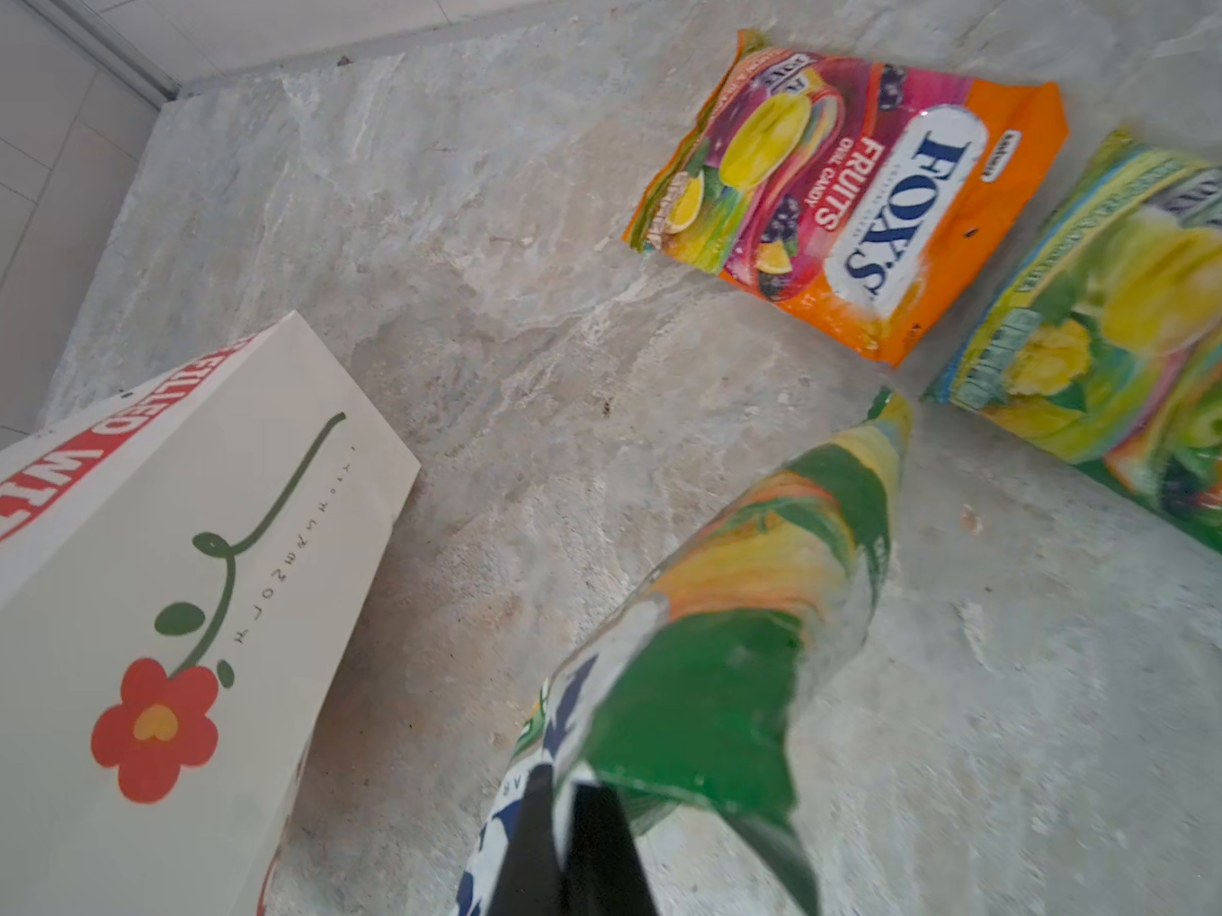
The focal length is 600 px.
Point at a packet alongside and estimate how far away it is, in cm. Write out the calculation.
Position in the image: (848, 180)
Edges: (707, 103), (1001, 240)
Apparent span = √((1001 - 707)² + (240 - 103)²) = 324 px
True span ≈ 15.6 cm
Distance from the camera = focal length × true span / apparent span = 600 × 15.6 / 324 = 28.9 cm
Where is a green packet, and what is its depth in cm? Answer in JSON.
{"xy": [1214, 345], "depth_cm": 21.2}
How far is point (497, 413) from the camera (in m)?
0.367
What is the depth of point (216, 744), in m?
0.208
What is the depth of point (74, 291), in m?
0.658
